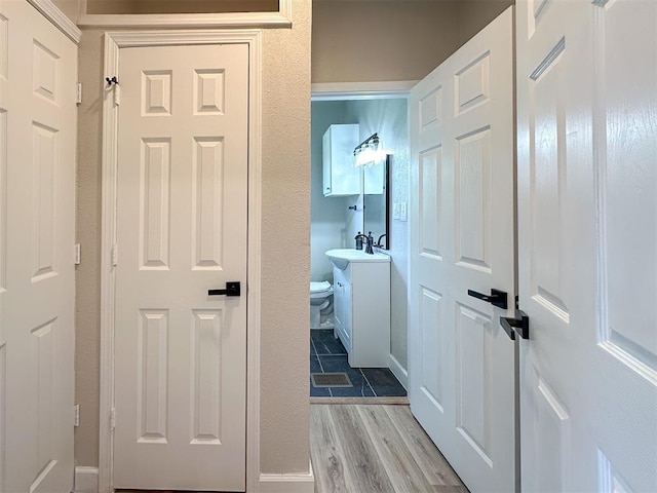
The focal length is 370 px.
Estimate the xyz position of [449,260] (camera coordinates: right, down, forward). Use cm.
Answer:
(62, 7, 189)

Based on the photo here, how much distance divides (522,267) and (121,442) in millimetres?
1851

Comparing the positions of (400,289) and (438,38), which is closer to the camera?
(438,38)

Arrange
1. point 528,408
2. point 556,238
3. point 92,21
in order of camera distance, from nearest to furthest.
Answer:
point 556,238 < point 528,408 < point 92,21

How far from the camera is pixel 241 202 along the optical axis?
1.70 m

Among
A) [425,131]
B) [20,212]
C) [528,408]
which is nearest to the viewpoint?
[528,408]

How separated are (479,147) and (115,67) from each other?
5.57ft

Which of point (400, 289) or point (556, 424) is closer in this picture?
point (556, 424)

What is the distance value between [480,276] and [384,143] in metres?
1.96

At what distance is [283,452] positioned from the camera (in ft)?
5.60

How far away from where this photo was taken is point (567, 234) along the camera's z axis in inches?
30.6

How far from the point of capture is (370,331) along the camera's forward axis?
10.4ft

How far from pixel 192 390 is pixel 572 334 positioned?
155cm

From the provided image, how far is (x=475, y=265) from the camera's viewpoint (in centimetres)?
169

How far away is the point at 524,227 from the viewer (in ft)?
3.47

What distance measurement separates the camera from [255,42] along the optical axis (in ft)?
5.53

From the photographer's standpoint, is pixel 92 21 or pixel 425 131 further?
pixel 425 131

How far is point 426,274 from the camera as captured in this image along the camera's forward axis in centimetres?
214

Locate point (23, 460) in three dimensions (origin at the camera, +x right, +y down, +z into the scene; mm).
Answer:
(-1133, 794, 1369)

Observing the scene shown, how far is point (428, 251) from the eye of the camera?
212 cm

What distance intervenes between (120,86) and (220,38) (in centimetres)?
51

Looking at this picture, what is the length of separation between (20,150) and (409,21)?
2.31m

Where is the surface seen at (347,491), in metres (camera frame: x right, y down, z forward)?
(0.09, 1.16, 1.74)
